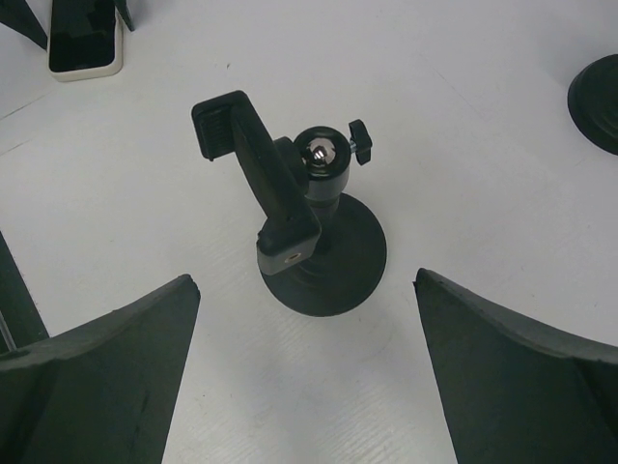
Q: how far apart the stand at pixel 309,221 and point 436,97
Round it.
A: That's roughly 12 inches.
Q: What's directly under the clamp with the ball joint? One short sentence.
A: The clamp is mounted above a round black base.
Q: Next: depth of point 565,246 minus depth of point 106,397. Round it.
A: Point 565,246 is farther by 10 inches.
Q: Camera distance of the stand at pixel 309,221? Round it.
A: Roughly 6 inches from the viewpoint.
Q: Along the optical axis, what's the offset from point 332,184 to point 341,246? Round it.
A: Just about 6 inches.
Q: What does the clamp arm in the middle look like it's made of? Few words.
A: Black plastic
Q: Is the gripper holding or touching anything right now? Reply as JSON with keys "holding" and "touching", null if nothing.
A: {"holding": null, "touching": null}
